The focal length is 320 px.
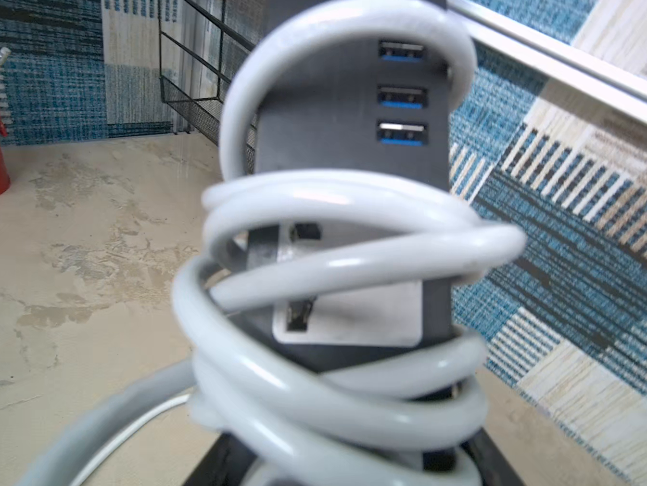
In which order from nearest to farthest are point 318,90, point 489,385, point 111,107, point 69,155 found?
point 318,90 → point 489,385 → point 69,155 → point 111,107

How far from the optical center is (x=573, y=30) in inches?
13.61

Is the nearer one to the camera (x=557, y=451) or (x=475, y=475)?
(x=475, y=475)

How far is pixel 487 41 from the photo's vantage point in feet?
1.220

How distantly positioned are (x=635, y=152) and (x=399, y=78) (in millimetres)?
421

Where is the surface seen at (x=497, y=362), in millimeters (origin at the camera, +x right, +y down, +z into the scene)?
(286, 183, 506)

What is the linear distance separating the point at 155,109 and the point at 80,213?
0.357 metres

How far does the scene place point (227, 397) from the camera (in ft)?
0.222

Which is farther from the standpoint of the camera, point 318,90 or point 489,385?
point 489,385

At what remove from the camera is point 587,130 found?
1.189 feet

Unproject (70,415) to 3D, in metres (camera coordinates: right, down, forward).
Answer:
(-0.222, 0.143, 0.304)

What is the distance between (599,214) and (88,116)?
86.3 cm

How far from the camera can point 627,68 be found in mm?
325

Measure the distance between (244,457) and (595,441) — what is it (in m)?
0.596

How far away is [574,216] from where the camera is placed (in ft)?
1.291

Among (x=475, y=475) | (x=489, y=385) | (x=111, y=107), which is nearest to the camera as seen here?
(x=475, y=475)

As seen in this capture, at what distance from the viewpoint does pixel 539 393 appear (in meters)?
0.473

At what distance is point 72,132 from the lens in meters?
0.663

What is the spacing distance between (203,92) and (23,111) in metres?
0.297

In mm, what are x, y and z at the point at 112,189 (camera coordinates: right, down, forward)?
(-328, -78, 541)

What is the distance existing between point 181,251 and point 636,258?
595 mm

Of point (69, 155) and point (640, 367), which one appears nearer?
point (640, 367)

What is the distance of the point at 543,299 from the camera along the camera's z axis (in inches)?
17.34
